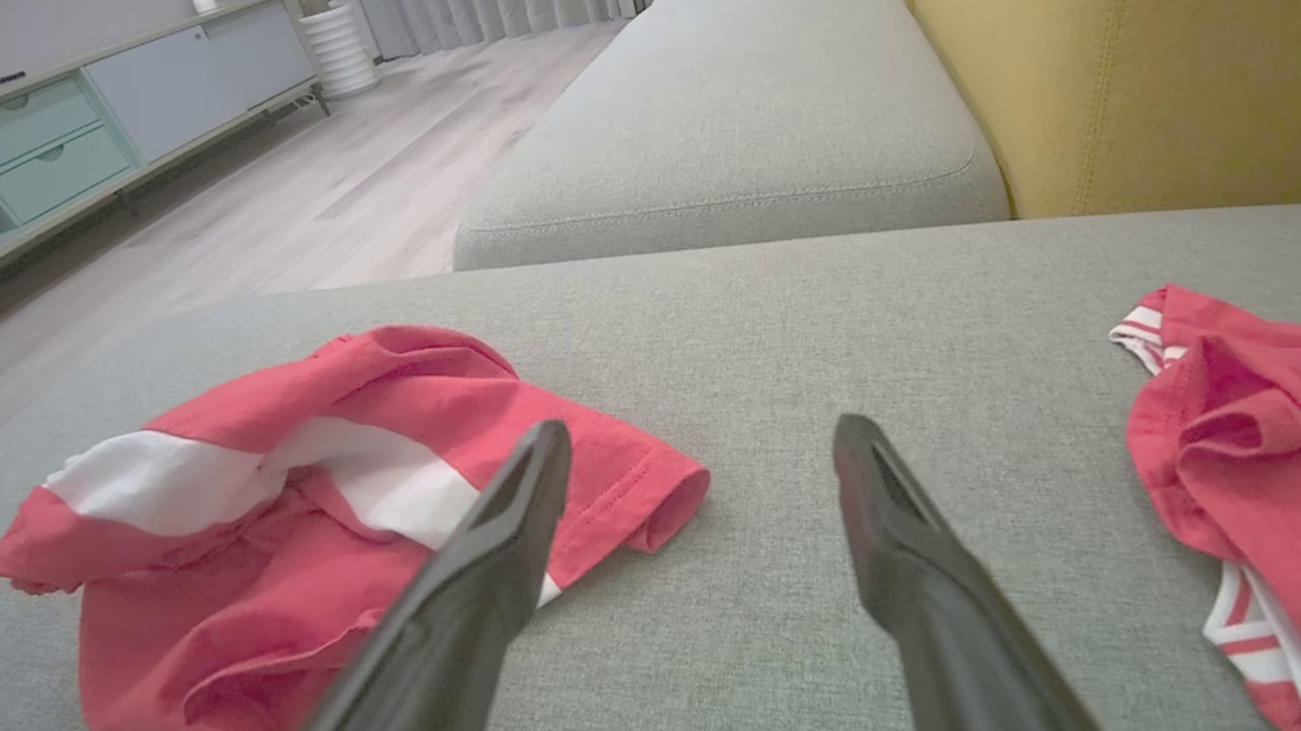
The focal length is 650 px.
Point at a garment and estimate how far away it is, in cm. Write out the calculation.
Pixel: (246, 523)
Opposite edges: (79, 677), (546, 393)
Apparent span = sqrt((546 - 79)^2 + (677 - 393)^2) = 547 px
Real span: about 20.6 cm
Distance from the camera = focal length * real span / apparent span = 650 * 20.6 / 547 = 24.5 cm
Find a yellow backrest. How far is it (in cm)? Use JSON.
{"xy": [1230, 29], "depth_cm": 40.6}
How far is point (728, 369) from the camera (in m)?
0.322
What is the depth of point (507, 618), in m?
0.080
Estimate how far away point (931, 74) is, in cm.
74.1
